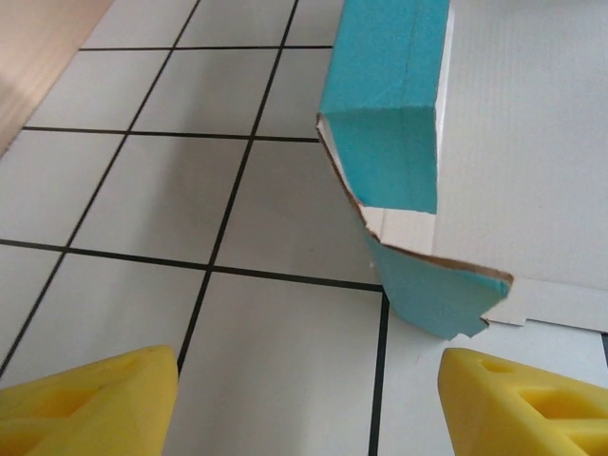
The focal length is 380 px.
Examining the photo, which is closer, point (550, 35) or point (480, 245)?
point (480, 245)

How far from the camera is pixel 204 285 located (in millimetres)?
212

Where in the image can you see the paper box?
(385, 124)

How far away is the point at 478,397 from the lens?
74 mm

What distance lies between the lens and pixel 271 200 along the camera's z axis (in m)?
0.235

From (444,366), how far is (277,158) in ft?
0.612

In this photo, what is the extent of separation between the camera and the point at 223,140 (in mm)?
266

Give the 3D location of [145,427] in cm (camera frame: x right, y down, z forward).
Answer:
(-3.2, 4.1, 7.7)

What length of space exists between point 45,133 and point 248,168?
0.589 feet

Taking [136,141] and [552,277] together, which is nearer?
[552,277]

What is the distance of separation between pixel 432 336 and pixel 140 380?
0.475 feet

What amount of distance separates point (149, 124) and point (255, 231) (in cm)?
13.4

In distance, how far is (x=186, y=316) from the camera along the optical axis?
205 millimetres

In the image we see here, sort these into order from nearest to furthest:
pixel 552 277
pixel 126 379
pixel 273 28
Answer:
pixel 126 379 < pixel 552 277 < pixel 273 28

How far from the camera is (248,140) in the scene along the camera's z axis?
26.3 cm

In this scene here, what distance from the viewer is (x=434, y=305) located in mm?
131

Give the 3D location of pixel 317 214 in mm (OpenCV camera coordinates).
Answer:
(9, -9, 225)

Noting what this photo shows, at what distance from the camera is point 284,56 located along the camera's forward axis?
30.4cm
